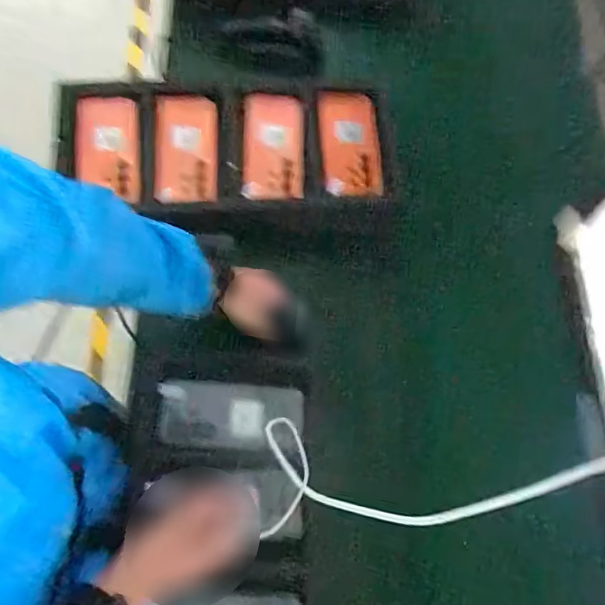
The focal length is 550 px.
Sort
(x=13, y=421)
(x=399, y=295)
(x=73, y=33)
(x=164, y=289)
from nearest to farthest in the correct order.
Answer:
(x=13, y=421), (x=164, y=289), (x=399, y=295), (x=73, y=33)

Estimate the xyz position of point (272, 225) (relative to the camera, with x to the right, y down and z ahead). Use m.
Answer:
(-0.042, -0.109, 0.769)

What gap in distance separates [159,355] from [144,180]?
25.0 cm

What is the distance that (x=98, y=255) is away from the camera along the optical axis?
477 mm

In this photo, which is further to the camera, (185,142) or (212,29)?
(212,29)

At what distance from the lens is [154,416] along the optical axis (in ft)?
2.126

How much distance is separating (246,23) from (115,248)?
2.047 feet

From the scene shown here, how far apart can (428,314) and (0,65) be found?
5.684 feet

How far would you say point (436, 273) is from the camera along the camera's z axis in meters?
0.747

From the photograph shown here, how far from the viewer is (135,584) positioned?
59.4 cm

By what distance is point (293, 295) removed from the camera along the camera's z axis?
0.721 meters

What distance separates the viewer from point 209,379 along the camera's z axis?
26.70 inches

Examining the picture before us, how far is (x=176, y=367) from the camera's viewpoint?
673mm

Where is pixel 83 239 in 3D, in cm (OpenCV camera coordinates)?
(-18.2, -5.3, 45.6)

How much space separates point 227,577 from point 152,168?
529mm

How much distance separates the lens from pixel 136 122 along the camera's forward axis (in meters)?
0.769

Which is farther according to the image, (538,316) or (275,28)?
(275,28)

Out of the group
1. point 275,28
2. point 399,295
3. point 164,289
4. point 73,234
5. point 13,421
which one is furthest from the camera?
point 275,28

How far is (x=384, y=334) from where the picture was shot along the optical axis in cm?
72.7

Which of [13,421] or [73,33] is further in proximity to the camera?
[73,33]

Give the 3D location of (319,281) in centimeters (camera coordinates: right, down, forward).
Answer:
(2.3, -2.9, 75.9)

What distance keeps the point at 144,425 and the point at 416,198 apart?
48.2 centimetres

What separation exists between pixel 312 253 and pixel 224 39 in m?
0.484
